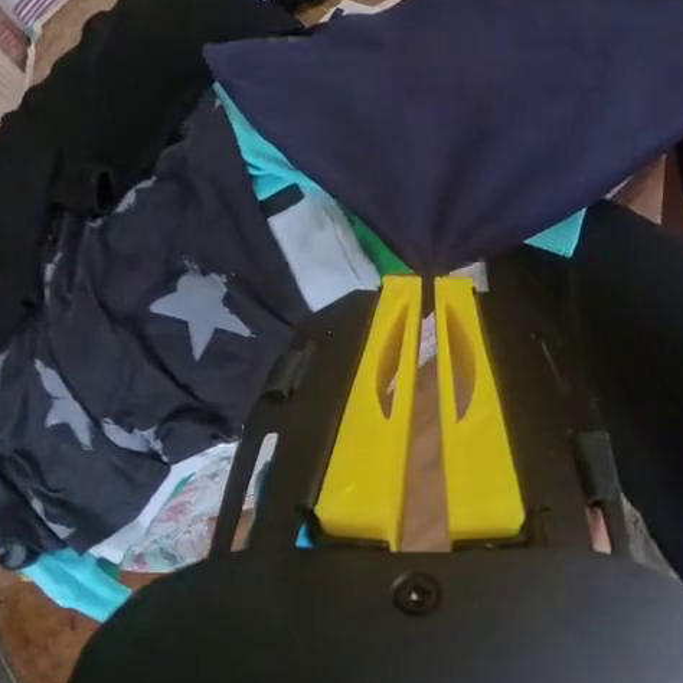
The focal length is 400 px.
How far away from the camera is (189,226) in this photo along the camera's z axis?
31.4 cm

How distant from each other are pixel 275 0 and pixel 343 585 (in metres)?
0.666

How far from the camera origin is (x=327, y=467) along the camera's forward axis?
7.6 cm

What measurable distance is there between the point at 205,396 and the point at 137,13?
20.92 inches

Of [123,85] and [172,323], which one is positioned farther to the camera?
[123,85]

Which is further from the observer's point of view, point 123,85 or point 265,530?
point 123,85

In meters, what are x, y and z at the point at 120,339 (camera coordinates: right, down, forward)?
(-0.183, 0.004, 0.316)

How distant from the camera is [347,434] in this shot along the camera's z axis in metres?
0.080

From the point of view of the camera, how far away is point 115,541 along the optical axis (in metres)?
0.381

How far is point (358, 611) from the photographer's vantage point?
51 millimetres

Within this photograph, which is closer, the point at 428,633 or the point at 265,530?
the point at 428,633

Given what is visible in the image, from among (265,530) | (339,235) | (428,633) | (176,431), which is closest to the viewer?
(428,633)

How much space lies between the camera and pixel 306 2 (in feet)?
1.511

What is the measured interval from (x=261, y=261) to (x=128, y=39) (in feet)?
1.412

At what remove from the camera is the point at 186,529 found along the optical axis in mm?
679

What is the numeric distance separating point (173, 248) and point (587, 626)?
344mm

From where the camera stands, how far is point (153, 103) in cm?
37.8

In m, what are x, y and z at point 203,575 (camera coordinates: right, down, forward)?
(-0.023, 0.037, 0.058)

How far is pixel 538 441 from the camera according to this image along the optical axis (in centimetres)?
7.0

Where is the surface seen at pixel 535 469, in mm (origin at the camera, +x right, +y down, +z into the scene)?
(34, 24, 67)

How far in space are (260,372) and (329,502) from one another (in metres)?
0.273

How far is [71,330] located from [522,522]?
1.217 feet

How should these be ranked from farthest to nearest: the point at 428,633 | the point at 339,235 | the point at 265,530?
the point at 339,235 > the point at 265,530 > the point at 428,633
